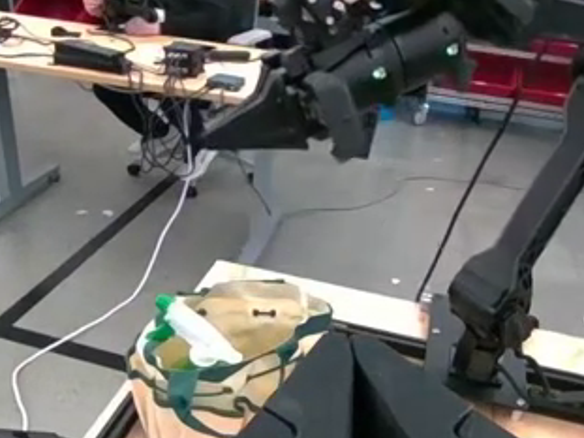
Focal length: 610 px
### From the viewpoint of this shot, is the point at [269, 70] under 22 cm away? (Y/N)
N.

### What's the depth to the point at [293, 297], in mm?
Roughly 650 mm.

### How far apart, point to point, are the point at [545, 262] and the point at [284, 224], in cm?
Roughly 125.9 cm.

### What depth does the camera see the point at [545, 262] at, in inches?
Roughly 113.2 in.

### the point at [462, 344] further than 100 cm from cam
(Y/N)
N.

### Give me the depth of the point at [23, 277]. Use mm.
Roughly 2356 mm.

